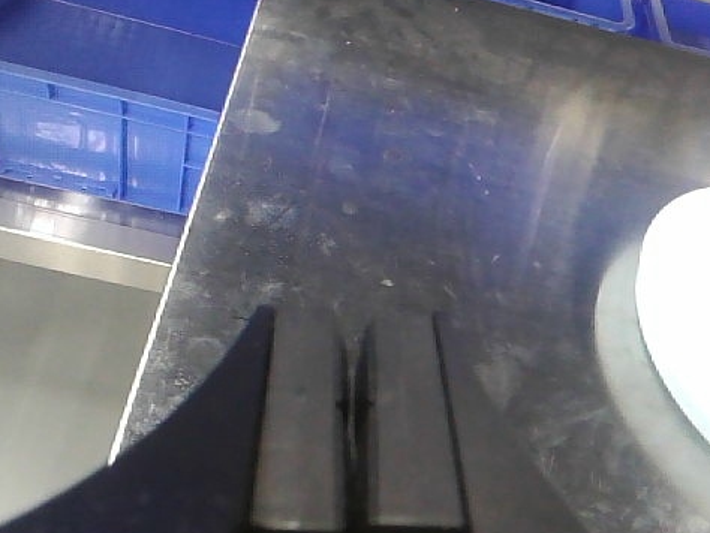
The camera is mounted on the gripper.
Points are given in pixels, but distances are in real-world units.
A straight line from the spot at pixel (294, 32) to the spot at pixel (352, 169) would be 0.110 m long.
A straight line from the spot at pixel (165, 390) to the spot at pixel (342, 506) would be 0.221 m long.
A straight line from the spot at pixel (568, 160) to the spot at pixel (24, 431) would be 0.908 m long.
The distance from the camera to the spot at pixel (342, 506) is 0.080 m.
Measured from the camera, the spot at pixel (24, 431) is 1.056 m away.
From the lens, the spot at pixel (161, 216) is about 0.815 m away.
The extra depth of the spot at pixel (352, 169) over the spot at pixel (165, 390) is 0.089 m.
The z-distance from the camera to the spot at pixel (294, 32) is 0.431 m.
